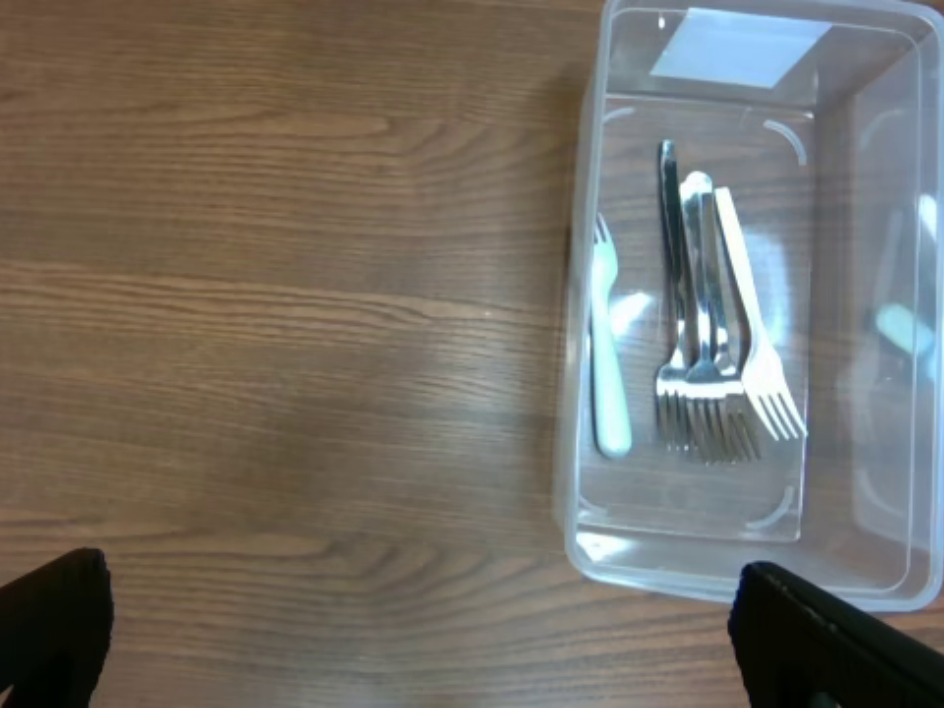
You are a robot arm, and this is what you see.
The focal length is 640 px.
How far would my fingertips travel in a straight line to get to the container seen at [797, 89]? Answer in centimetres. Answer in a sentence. From the fingertips, the distance to the container seen at [797, 89] comes to 44.8 cm.
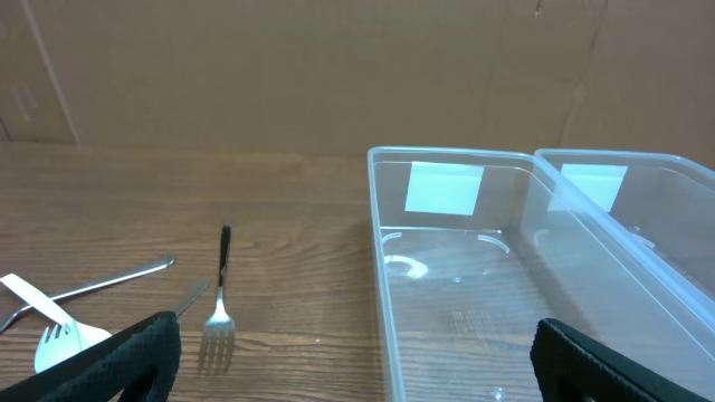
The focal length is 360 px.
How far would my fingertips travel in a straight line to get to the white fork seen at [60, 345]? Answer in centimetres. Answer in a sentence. From the fingertips, the distance to the white fork seen at [60, 345] comes to 27.2 cm.
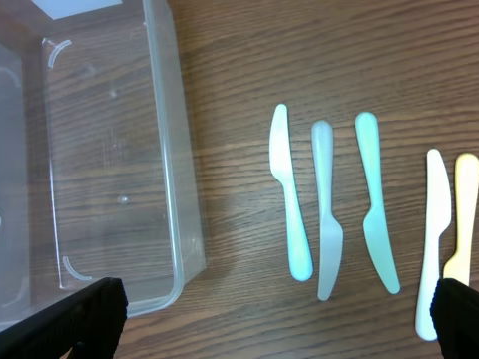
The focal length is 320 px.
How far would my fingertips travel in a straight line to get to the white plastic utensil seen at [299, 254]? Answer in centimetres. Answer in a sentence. From the fingertips, the distance to the white plastic utensil seen at [299, 254] comes to 22.6 cm.
